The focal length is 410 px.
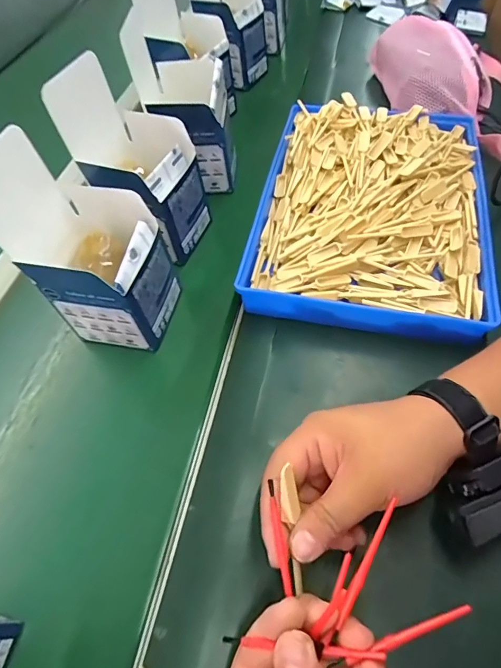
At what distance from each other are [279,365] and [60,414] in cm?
20.0

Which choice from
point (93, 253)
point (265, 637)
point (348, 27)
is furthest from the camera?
point (348, 27)

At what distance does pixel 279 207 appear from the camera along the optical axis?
1.497 feet

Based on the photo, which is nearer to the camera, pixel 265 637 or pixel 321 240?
pixel 265 637

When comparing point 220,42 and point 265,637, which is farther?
point 220,42

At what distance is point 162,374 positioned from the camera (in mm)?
415

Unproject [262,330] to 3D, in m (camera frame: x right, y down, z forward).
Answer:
(0.012, -0.004, 0.405)

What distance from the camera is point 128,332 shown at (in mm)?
383

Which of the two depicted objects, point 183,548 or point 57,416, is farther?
point 57,416

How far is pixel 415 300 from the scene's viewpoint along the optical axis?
378 mm

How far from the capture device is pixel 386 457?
0.823 feet

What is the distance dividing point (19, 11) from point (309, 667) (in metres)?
1.68

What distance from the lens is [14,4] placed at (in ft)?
3.95

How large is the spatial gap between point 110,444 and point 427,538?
269 millimetres

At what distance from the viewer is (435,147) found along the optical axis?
18.08 inches

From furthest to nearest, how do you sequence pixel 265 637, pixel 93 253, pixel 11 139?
1. pixel 93 253
2. pixel 11 139
3. pixel 265 637

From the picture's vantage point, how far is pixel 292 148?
47.9 centimetres

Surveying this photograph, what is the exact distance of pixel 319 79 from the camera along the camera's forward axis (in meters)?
0.73

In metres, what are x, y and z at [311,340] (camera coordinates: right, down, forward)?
(0.059, 0.006, 0.393)

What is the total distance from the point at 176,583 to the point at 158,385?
0.17 m

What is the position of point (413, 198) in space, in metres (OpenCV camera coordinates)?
(0.177, -0.147, 0.430)

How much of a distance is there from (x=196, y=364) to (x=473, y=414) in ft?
0.84

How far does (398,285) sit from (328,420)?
182 mm
